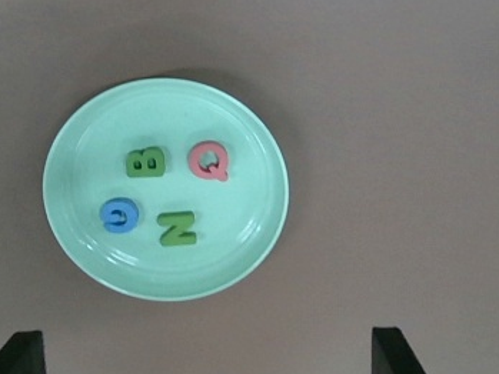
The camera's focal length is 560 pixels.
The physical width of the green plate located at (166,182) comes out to 0.197 metres.
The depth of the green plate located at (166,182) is 0.468 metres.
